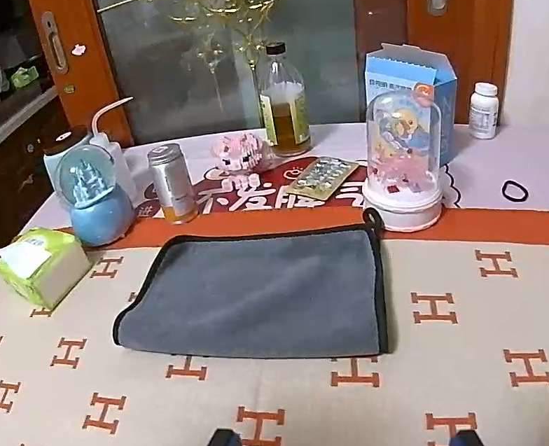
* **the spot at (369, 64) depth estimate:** 61.9 centimetres.
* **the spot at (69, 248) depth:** 55.9 centimetres.
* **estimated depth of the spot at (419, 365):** 37.5 centimetres.
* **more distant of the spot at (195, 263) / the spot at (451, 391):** The spot at (195, 263).
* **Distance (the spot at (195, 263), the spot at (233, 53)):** 50.3 centimetres.
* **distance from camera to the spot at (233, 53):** 84.0 centimetres.
